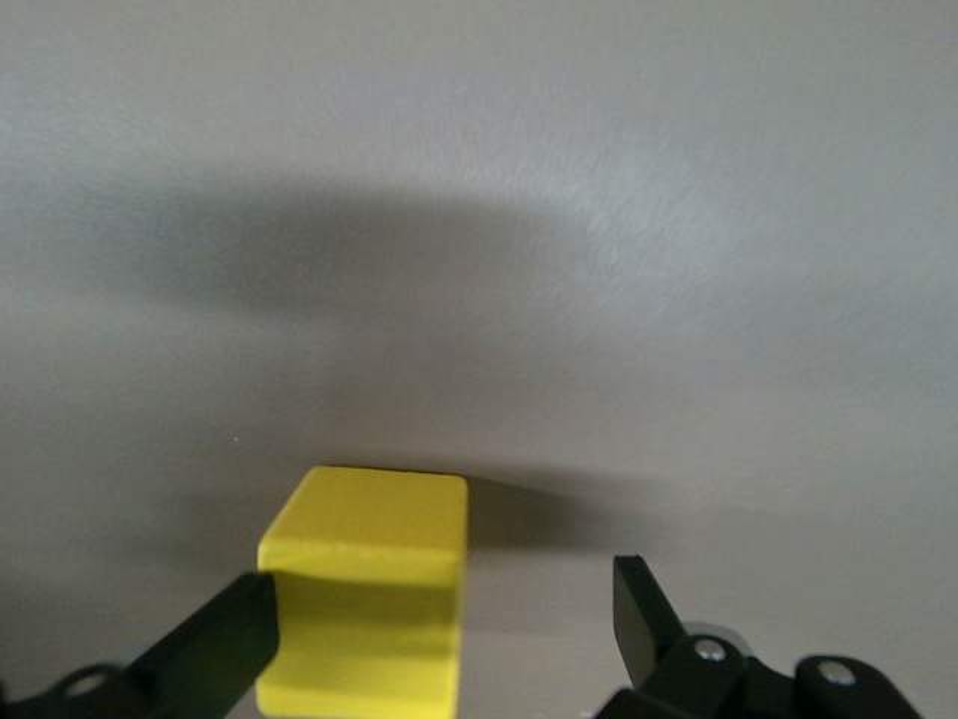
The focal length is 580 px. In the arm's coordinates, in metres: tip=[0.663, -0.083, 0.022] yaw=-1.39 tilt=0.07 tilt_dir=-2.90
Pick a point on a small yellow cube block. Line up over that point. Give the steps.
Small yellow cube block: at (364, 587)
Going straight down, the gripper lands at: (444, 572)
Gap right in the image ≈ -0.018 m
Gap up in the image ≈ 0.010 m (measured in the arm's xy plane; from this camera angle, the point appears below the landing spot)
Image right, in the arm's axes = (cos(yaw), sin(yaw)) = (cos(-1.39), sin(-1.39)) = (0.180, -0.984)
Image up, in the arm's axes = (-sin(yaw), cos(yaw)) = (0.984, 0.180)
Move = gap right * image right + gap up * image up = -0.018 * (0.180, -0.984) + 0.010 * (0.984, 0.180) = (0.007, 0.020) m
Target = tip + move = (0.663, -0.083) + (0.007, 0.020) = (0.670, -0.063) m
Length of the move = sqrt(0.007^2 + 0.020^2) = 0.021 m
Lined up to begin with (within 0.02 m)? 0.021 >= 0.02, so no
